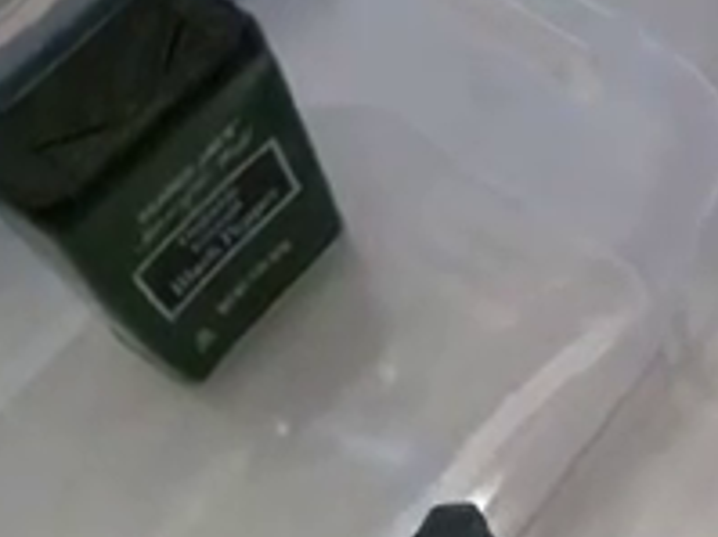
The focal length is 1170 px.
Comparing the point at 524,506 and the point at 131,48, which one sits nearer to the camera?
the point at 131,48

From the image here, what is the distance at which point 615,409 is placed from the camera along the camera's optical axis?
11.32 inches

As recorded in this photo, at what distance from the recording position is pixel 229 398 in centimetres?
30.6

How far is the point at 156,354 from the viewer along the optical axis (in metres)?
0.29

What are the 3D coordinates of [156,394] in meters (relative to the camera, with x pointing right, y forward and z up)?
(-0.048, 0.310, -0.032)

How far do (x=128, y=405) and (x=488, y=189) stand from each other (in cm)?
10.7

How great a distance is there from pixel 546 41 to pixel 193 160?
129 mm

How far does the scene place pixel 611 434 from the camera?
0.28 meters

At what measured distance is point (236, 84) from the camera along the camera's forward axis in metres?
0.25

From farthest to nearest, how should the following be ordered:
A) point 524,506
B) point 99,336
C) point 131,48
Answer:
point 99,336, point 524,506, point 131,48

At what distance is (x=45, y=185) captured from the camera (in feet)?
0.79

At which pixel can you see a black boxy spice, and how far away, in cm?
[153,167], 24.5 cm

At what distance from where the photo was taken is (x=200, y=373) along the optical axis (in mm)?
300

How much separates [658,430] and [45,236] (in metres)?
0.14

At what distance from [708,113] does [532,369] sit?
0.300 ft

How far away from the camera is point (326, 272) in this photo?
0.32 m

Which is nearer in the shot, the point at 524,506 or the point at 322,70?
the point at 524,506

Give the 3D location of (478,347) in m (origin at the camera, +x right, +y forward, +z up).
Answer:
(0.031, 0.300, -0.020)
